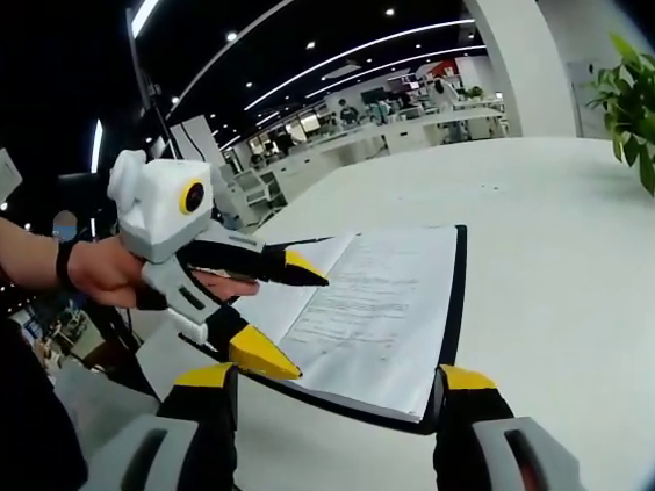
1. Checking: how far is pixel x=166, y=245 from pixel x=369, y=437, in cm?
Approx. 22 centimetres
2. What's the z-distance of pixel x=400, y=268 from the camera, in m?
Approx. 0.32 metres
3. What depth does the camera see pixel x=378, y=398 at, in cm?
Approx. 17 centimetres
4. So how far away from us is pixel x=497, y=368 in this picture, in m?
Approx. 0.15 metres
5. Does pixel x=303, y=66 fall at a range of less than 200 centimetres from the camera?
No
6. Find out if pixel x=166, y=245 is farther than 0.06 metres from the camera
Yes
